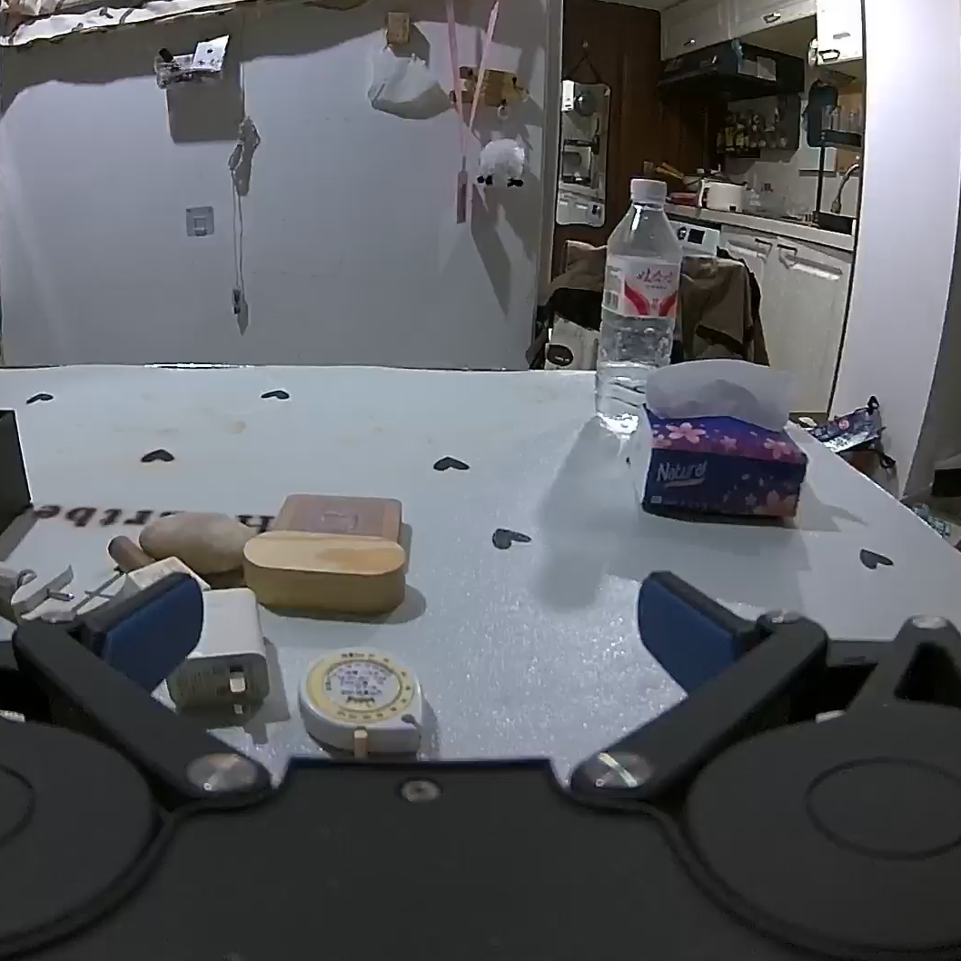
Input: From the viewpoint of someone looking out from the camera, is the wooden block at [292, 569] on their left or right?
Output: left
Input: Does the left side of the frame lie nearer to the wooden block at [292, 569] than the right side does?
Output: yes
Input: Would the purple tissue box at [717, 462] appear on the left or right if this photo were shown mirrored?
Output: left
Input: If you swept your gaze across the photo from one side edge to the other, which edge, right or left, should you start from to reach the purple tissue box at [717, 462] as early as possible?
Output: right
